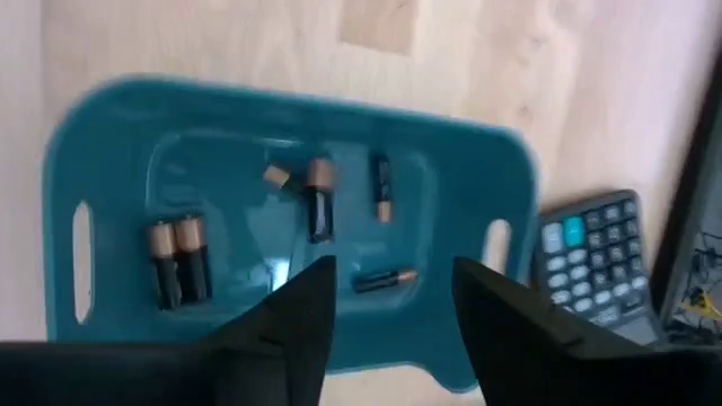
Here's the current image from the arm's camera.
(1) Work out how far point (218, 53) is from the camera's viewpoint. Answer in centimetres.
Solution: ~19 cm.
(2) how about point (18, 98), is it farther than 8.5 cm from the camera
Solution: Yes.
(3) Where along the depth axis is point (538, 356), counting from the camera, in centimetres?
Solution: ~6 cm.
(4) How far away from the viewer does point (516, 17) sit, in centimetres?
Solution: ~25 cm.
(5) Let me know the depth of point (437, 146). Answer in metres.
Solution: ~0.22 m.
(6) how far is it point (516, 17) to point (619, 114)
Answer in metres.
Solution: ~0.13 m.
